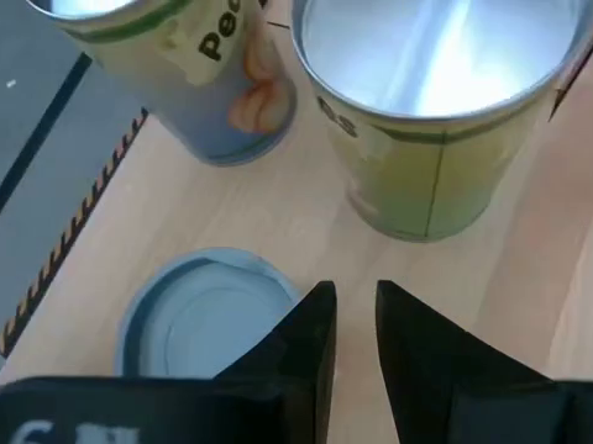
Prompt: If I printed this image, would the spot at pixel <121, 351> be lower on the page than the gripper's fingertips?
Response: Yes.

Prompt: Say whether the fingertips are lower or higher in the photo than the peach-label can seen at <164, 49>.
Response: Lower.

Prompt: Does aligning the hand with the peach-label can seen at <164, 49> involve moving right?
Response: No.

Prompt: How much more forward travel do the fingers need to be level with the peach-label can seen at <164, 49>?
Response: Roughly 1.7 in.

